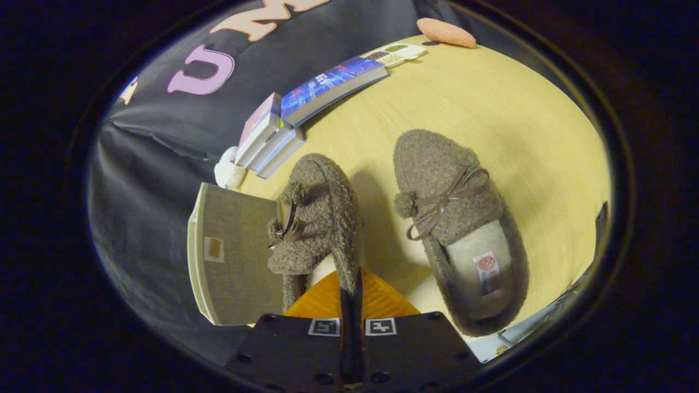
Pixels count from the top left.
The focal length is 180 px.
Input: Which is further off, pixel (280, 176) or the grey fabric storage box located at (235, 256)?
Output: pixel (280, 176)
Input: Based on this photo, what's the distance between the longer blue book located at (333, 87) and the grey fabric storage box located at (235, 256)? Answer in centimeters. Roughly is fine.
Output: approximately 40 centimeters
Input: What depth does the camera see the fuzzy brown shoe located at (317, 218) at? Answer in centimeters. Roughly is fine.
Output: approximately 13 centimeters
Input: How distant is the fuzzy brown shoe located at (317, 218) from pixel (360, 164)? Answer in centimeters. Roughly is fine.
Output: approximately 17 centimeters
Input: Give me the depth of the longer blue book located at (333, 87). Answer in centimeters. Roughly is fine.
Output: approximately 30 centimeters
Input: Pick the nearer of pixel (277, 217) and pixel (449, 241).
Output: pixel (449, 241)
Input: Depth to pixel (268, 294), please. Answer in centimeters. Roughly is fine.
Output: approximately 23 centimeters
